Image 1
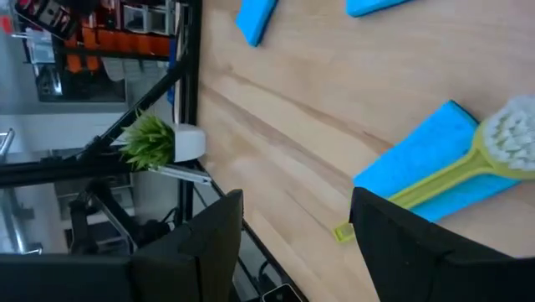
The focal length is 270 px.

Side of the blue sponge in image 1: right.
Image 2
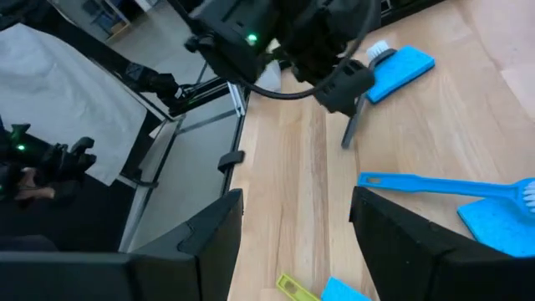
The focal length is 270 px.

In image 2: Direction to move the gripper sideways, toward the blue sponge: right.
